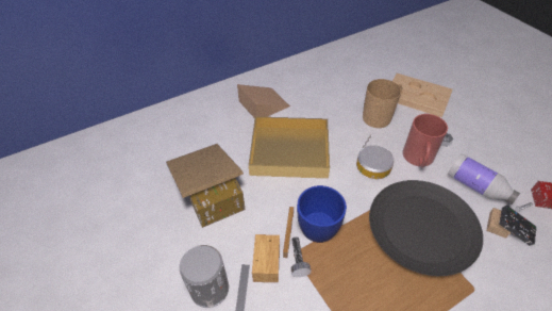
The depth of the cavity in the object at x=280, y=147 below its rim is 3.4 centimeters.
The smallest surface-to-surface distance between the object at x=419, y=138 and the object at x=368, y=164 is 4.2 centimeters.
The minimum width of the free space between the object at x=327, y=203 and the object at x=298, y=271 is 1.5 centimeters.
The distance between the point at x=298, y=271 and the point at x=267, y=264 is 6.0 centimeters.
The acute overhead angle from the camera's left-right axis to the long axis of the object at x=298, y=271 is 83 degrees.
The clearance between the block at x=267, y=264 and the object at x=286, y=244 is 0.7 centimeters.
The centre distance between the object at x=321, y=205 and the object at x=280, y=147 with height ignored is 22.8 centimeters.
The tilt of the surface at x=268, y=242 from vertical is 90 degrees.
